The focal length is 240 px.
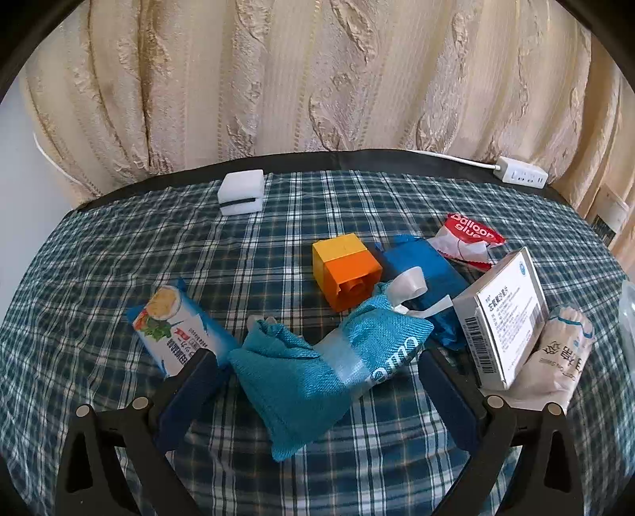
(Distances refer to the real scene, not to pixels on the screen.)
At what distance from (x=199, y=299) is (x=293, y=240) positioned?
0.093 metres

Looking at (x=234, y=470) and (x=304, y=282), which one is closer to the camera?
(x=234, y=470)

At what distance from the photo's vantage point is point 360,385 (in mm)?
98

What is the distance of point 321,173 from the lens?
29.9 centimetres

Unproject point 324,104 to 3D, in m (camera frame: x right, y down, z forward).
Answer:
(0.007, -0.248, 0.286)

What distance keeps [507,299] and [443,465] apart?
10.3 centimetres

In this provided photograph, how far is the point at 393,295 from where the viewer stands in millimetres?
118

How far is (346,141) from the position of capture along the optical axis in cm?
33.7

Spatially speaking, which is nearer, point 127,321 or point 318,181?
point 127,321

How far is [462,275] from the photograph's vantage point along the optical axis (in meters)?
0.184

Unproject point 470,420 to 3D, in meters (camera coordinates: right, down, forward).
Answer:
(0.049, 0.046, 0.059)

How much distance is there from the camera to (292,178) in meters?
0.291

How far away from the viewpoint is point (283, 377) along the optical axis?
9.4 cm

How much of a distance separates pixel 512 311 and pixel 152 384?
0.762ft

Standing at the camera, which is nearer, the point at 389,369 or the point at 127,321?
the point at 389,369

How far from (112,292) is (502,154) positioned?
0.639 metres

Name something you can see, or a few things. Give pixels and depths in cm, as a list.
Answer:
- teal pouch (318, 377): 9.5 cm
- box (502, 318): 10.9 cm

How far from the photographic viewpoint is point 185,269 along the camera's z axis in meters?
0.189
